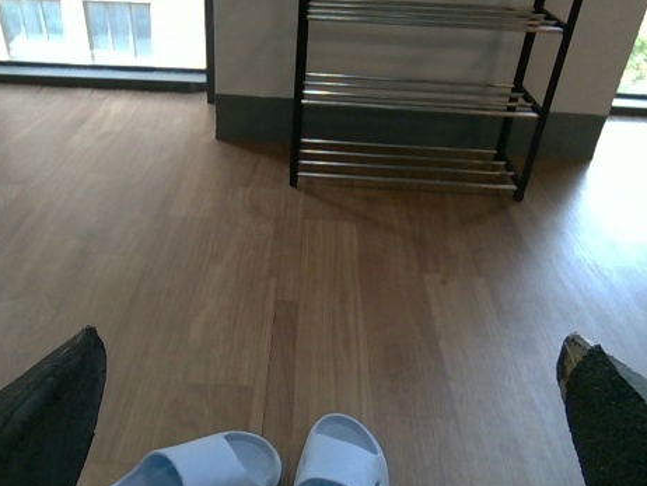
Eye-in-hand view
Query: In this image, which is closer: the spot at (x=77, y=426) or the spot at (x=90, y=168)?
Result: The spot at (x=77, y=426)
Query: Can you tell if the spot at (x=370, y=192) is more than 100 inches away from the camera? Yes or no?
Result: No
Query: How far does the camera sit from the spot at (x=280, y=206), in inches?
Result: 45.9 inches
